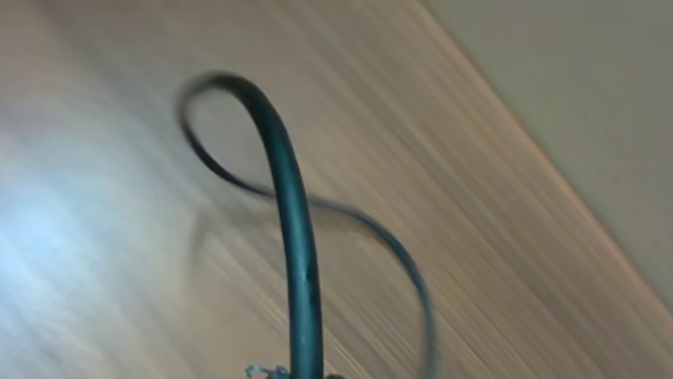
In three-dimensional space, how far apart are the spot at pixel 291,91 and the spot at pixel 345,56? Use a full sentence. Taking depth into account, the spot at pixel 291,91 and the spot at pixel 345,56 are 5.9 cm apart.
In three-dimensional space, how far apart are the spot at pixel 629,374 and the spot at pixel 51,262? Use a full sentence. Taking depth into account, the spot at pixel 629,374 and the spot at pixel 51,262 are 41.4 cm apart.
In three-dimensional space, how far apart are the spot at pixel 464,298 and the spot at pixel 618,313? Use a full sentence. Taking depth into account, the spot at pixel 464,298 and the spot at pixel 618,313 are 14.4 cm apart.
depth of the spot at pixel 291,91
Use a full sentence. From the viewpoint of this photo, the spot at pixel 291,91 is 38.2 cm away.
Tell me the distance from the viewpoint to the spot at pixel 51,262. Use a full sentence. From the lens, the spot at pixel 51,262 is about 28.0 cm away.
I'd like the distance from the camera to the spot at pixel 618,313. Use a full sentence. In camera coordinates, the spot at pixel 618,313 has a depth of 42.4 cm.
